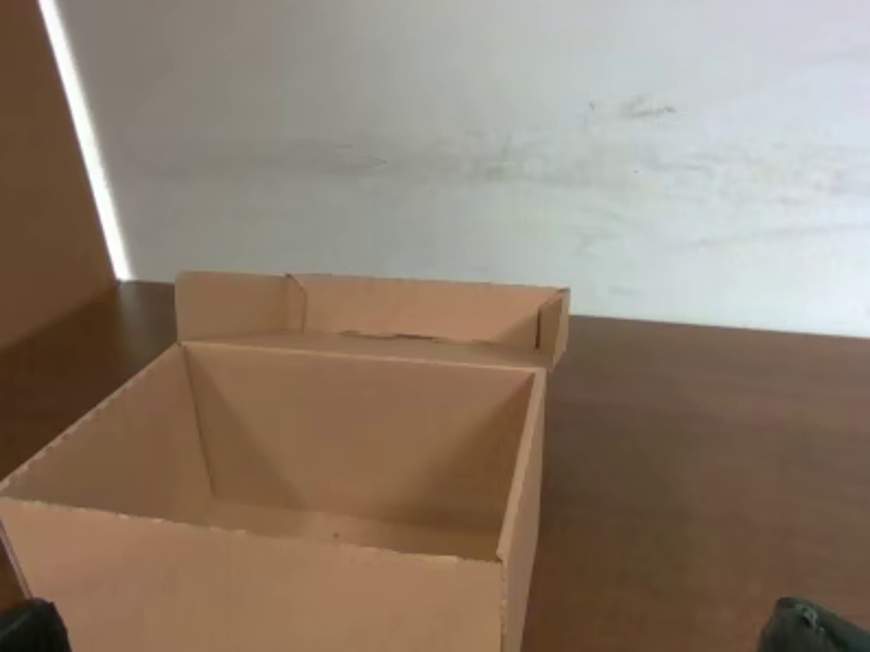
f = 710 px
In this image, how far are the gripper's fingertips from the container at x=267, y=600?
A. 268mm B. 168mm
B. 168mm
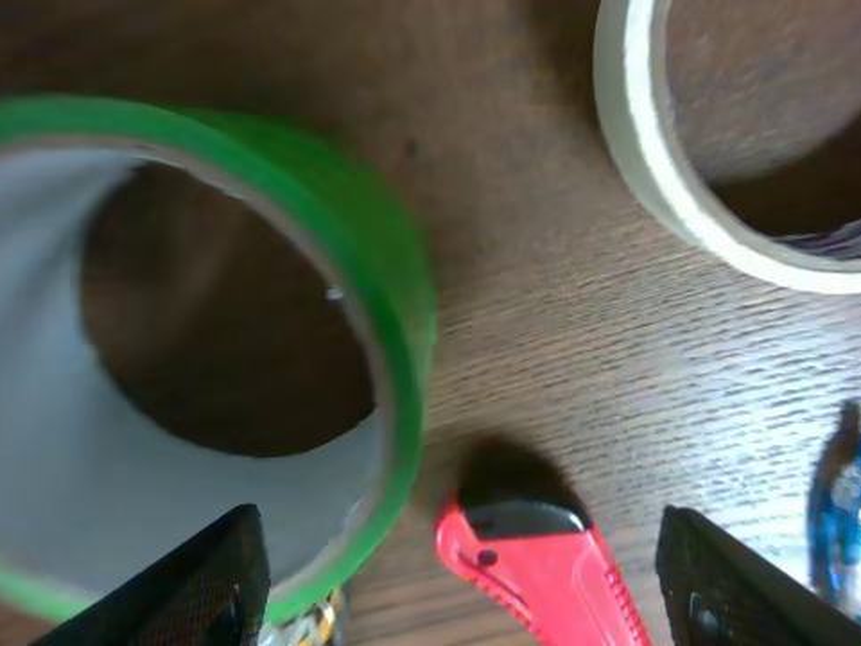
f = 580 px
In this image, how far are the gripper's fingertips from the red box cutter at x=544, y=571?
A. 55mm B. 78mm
A. 55mm
